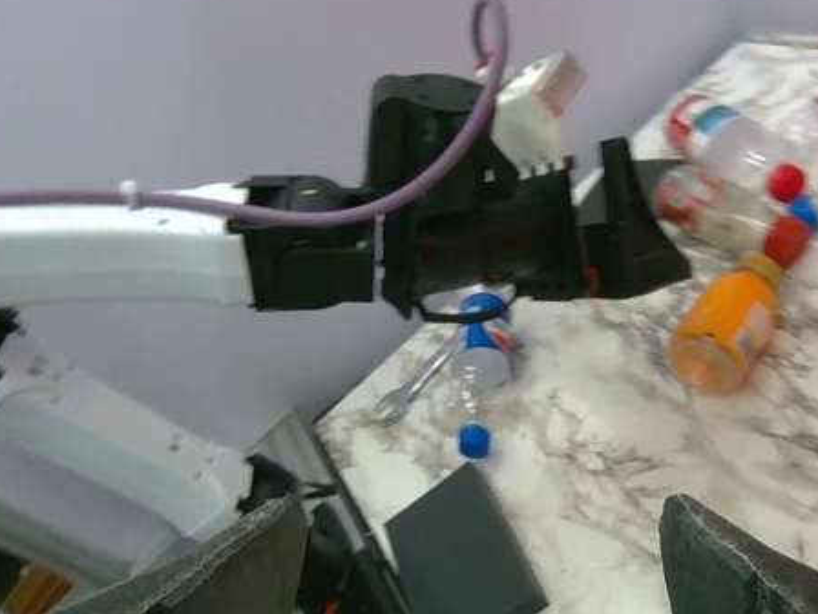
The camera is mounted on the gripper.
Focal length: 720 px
is a 33 millimetres opening between the fingers wide enough for the orange bottle? Answer in JSON.
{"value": false}
What is the camera-frame offset (left/right, up/down, forward/back) of the red cap located at 787,238 relative to the orange bottle located at 723,337? (in millimetres) Use signs: + is left and down and forward. Answer in JSON.
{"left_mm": -73, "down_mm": -89, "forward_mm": 63}
